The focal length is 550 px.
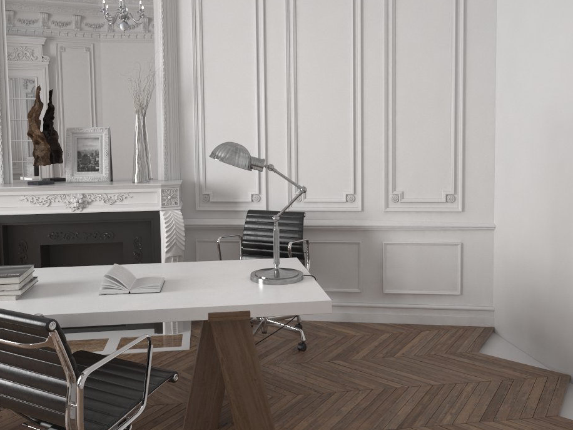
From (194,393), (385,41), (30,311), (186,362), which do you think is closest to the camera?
(30,311)

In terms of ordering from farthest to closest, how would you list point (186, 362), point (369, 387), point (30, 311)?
point (186, 362) > point (369, 387) > point (30, 311)

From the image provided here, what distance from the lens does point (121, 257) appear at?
177 inches

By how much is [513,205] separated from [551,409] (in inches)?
57.2

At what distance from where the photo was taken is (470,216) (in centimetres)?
428

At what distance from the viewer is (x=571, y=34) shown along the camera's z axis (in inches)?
128

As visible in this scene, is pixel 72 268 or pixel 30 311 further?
pixel 72 268

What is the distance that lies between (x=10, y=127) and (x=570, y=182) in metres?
3.98

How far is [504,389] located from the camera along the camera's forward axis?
3300 millimetres

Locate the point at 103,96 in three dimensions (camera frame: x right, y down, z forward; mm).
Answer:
(-1452, -942, 4302)

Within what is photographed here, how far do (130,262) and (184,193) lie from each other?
71cm

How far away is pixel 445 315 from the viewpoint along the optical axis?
4387mm

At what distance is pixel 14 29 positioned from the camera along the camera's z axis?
13.6ft

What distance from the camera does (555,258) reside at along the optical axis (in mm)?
3551

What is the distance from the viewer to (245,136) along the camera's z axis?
441 cm

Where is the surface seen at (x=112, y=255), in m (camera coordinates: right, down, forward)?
(-1.41, 0.33, 4.47)

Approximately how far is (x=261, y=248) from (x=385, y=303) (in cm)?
110

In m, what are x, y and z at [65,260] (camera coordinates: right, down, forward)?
(-1.77, 0.36, 4.42)

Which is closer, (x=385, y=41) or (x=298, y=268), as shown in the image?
(x=298, y=268)

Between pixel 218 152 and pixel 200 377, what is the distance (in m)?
1.13

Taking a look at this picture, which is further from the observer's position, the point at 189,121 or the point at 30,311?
the point at 189,121

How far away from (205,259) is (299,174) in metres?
1.05

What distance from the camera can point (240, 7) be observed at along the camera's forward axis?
427 centimetres
